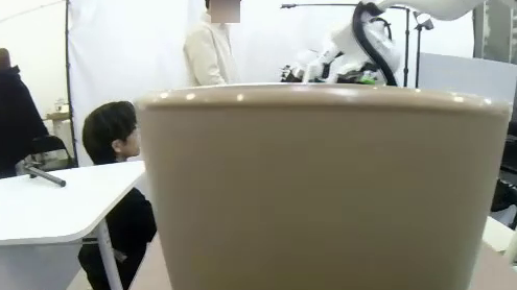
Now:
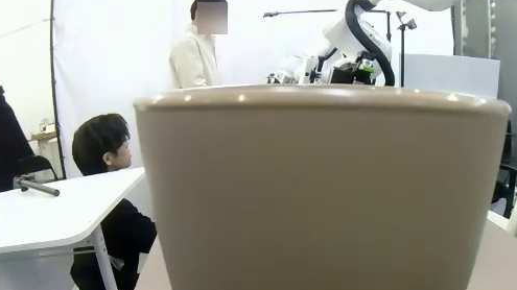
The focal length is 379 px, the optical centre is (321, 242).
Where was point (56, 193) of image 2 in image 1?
[63, 183]
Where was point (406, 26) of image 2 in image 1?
[423, 27]
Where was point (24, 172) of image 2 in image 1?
[38, 152]
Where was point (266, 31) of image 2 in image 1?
[284, 22]
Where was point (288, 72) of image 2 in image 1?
[302, 65]
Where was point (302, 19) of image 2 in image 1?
[321, 11]
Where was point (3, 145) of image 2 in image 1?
[17, 124]
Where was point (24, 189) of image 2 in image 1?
[32, 176]
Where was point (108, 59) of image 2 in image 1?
[123, 45]
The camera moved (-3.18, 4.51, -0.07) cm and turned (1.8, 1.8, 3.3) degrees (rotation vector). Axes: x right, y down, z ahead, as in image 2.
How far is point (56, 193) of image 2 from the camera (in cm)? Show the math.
Same point in image 1: (63, 183)
Lens distortion: too large to triangulate
Estimated depth: about 91.7 cm
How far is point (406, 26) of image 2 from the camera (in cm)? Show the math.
Same point in image 1: (423, 27)
Lens distortion: too large to triangulate
Estimated depth: about 146.1 cm
